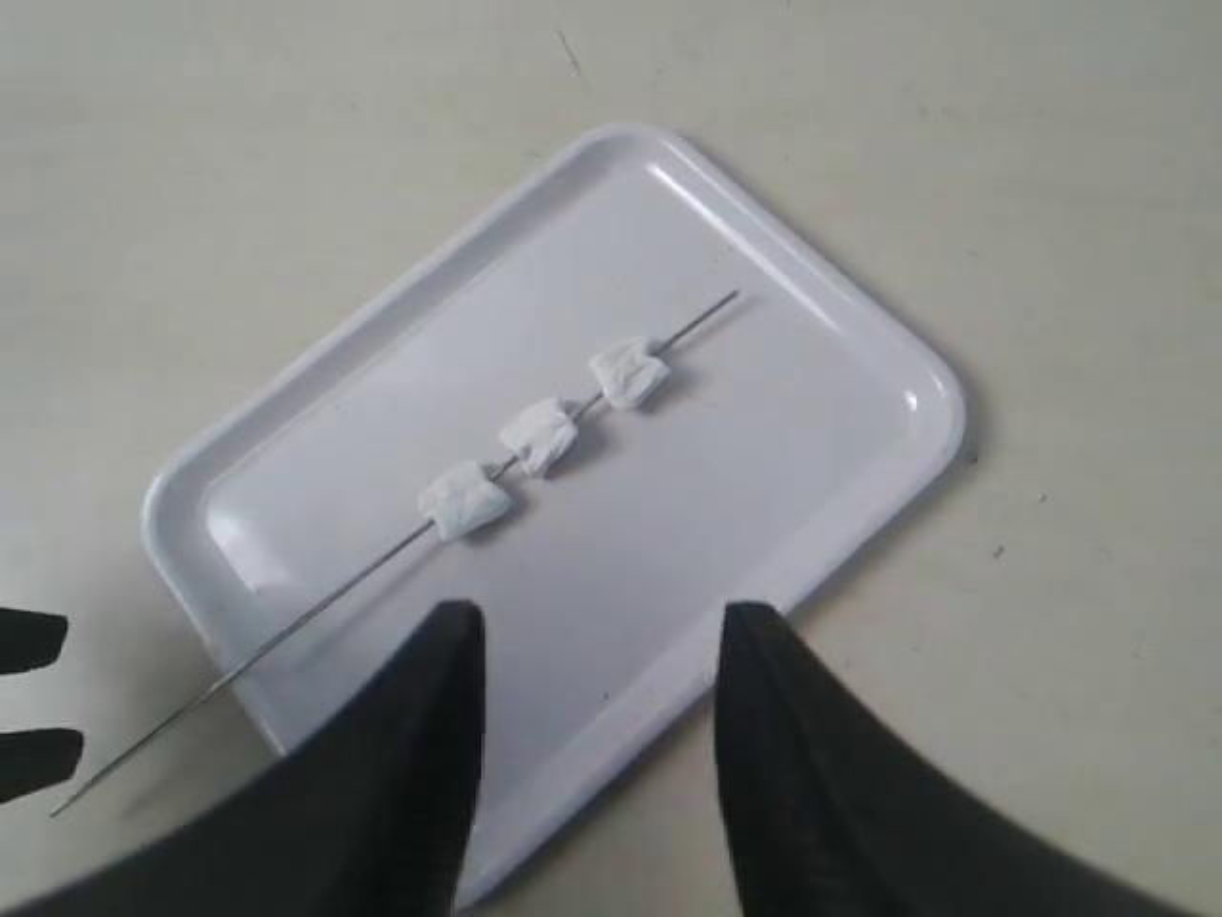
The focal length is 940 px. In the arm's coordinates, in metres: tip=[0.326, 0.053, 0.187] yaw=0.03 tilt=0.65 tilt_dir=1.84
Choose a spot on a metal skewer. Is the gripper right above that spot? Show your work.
Metal skewer: at (503, 469)
Where the gripper would land: (698, 679)
Error right in the image ≈ -0.073 m
Error up in the image ≈ 0.074 m
Image right, in the arm's axes = (cos(yaw), sin(yaw)) = (cos(0.03), sin(0.03)) = (1.000, 0.030)
Image up, in the arm's axes = (-sin(yaw), cos(yaw)) = (-0.030, 1.000)
Move = error right × image right + error up × image up = -0.073 × (1.000, 0.030) + 0.074 × (-0.030, 1.000) = (-0.075, 0.072) m
Goal = tip + move = (0.326, 0.053) + (-0.075, 0.072) = (0.251, 0.125) m
Length of the move = √((-0.075)² + 0.072²) = 0.104 m
Lined up (within 0.02 m)? 0.104 ≥ 0.02, so no
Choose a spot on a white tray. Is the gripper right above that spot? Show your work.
White tray: at (804, 419)
Where the gripper would land: (698, 679)
Error right in the image ≈ 0.038 m
Error up in the image ≈ 0.092 m
Image right, in the arm's axes = (cos(yaw), sin(yaw)) = (cos(0.03), sin(0.03)) = (1.000, 0.030)
Image up, in the arm's axes = (-sin(yaw), cos(yaw)) = (-0.030, 1.000)
Move = error right × image right + error up × image up = 0.038 × (1.000, 0.030) + 0.092 × (-0.030, 1.000) = (0.035, 0.093) m
Goal = tip + move = (0.326, 0.053) + (0.035, 0.093) = (0.361, 0.146) m
Length of the move = √(0.035² + 0.093²) = 0.099 m
Lined up (within 0.02 m)? 0.099 ≥ 0.02, so no
